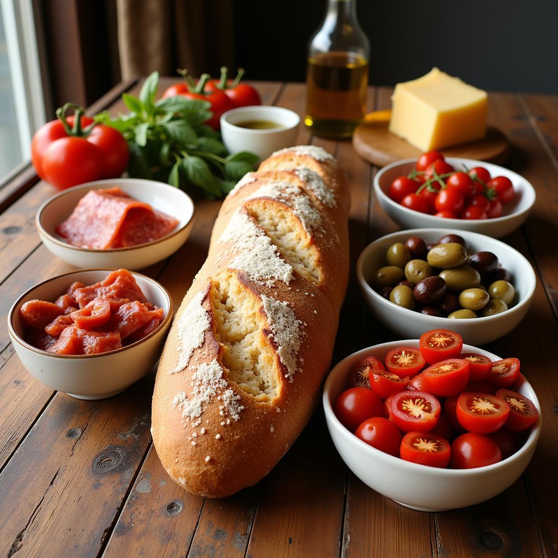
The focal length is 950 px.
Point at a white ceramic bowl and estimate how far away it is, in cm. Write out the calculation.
Position in the image: (416, 474)
Endpoints: (326, 414), (507, 486)
Size in pixels = √((507 − 326)² + (486 − 414)²) = 195 px
True size ≈ 13.4 cm
Distance from the camera = focal length × true size / size in pixels = 950 × 13.4 / 195 = 65.3 cm
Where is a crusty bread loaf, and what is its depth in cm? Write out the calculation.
Position in the image: (255, 327)
Endpoints: (199, 491), (316, 148)
Size in pixels = √((316 − 199)² + (491 − 148)²) = 362 px
True size ≈ 28.1 cm
Distance from the camera = focal length × true size / size in pixels = 950 × 28.1 / 362 = 73.7 cm
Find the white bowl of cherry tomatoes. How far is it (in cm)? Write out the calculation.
Position in the image: (433, 420)
Endpoints: (322, 400), (537, 438)
Size in pixels = √((537 − 322)² + (438 − 400)²) = 218 px
True size ≈ 15.5 cm
Distance from the camera = focal length × true size / size in pixels = 950 × 15.5 / 218 = 67.5 cm
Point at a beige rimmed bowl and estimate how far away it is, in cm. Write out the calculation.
Position in the image: (95, 365)
Endpoints: (13, 346), (164, 341)
Size in pixels = √((164 − 13)² + (346 − 341)²) = 151 px
True size ≈ 11.8 cm
Distance from the camera = focal length × true size / size in pixels = 950 × 11.8 / 151 = 74.2 cm
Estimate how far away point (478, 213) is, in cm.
98.1
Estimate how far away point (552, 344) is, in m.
0.855
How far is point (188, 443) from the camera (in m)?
0.672
